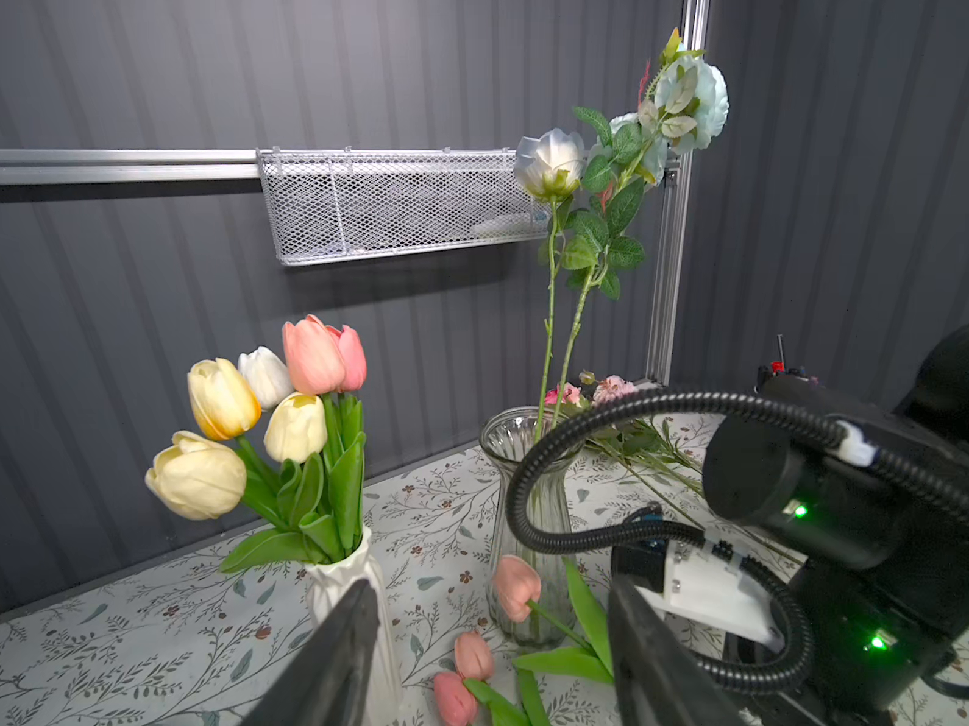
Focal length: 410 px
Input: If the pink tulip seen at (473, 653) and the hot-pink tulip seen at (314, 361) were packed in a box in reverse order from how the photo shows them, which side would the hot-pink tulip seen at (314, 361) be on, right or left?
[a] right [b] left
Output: [a]
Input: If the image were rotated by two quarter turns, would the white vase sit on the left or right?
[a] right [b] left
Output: [a]
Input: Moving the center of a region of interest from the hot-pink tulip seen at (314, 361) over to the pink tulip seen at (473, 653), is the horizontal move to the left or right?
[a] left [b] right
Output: [b]
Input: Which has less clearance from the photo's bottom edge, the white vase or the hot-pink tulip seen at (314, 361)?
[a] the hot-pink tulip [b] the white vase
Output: [b]
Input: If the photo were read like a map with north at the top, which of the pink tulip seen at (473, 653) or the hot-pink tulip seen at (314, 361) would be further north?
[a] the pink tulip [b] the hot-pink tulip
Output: [b]
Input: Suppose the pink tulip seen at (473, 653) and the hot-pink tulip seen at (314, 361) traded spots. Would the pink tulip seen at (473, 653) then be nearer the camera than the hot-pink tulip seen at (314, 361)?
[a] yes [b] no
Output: [a]
